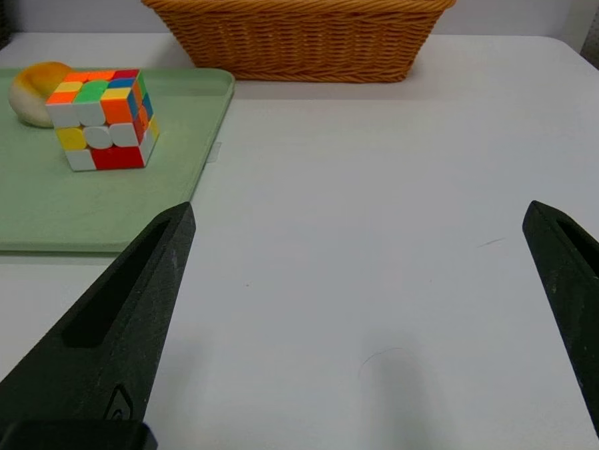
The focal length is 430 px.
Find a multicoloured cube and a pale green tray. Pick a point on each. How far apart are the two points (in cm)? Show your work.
Multicoloured cube: pixel (99, 103), depth ≈ 29.5 cm
Pale green tray: pixel (48, 209), depth ≈ 29.6 cm
Gap across the image ≈ 8.0 cm
Depth gap = 29.6 - 29.5 = 0.1 cm
Straight-line distance = sqrt(gap across the image^2 + depth gap^2) = sqrt(8.0^2 + 0.1^2) = 8.0 cm
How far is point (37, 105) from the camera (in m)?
0.366
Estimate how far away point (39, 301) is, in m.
0.239
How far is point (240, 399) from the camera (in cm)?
19.8
